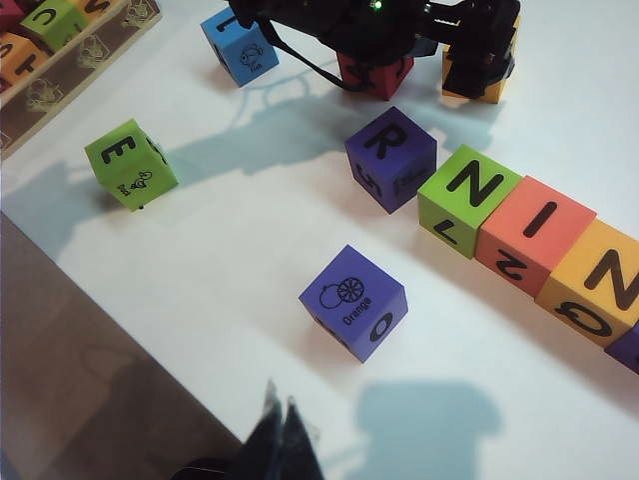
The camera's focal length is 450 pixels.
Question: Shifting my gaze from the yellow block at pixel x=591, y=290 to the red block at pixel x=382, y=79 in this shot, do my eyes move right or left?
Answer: Left

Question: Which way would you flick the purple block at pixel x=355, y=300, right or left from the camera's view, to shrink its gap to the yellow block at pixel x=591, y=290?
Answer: Right

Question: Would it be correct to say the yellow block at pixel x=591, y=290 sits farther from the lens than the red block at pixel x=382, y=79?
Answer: No

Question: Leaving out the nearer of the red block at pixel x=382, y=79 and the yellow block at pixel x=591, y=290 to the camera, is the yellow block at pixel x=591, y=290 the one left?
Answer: No

